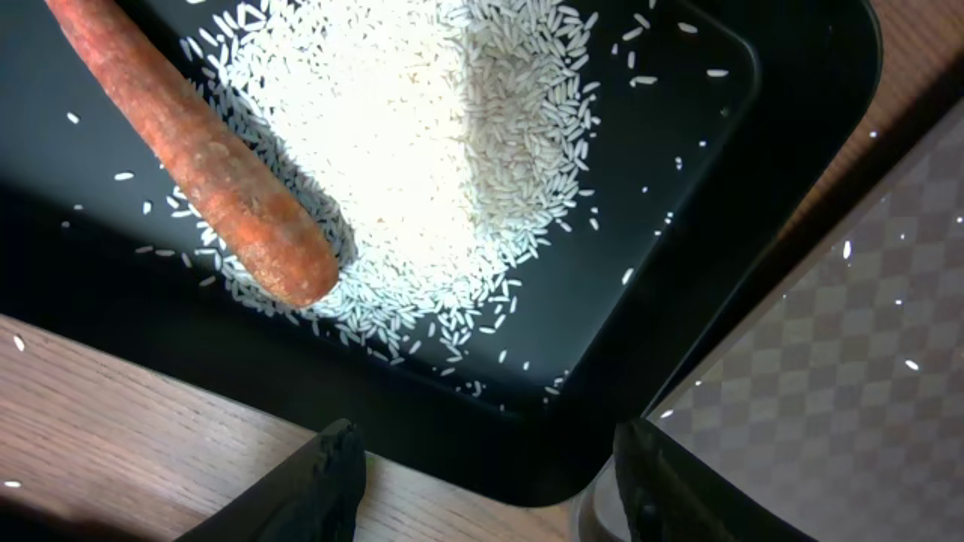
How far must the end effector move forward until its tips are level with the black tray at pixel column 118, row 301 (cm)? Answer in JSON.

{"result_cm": 7.3}

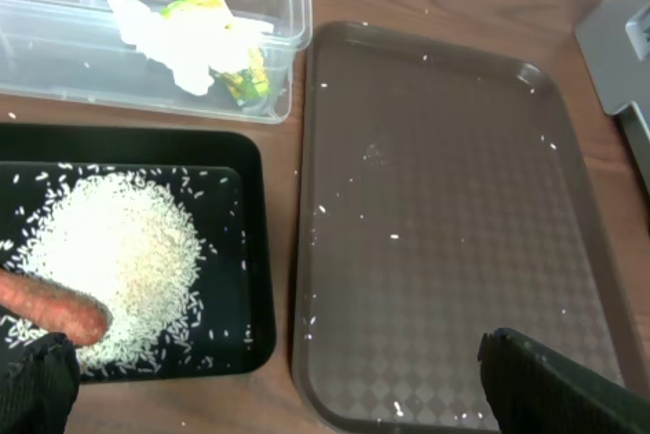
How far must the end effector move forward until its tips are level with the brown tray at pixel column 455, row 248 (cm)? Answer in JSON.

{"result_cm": 26.9}

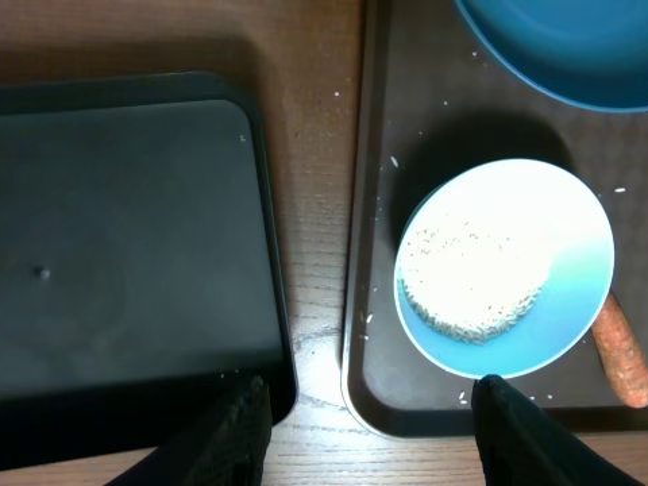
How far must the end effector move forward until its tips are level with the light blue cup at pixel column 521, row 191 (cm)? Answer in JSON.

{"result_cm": 16.1}

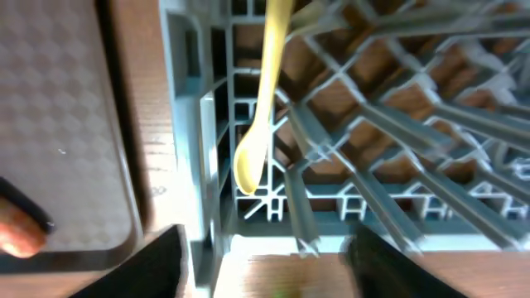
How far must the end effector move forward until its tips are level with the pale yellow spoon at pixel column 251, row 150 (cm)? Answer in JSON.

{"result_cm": 9.3}

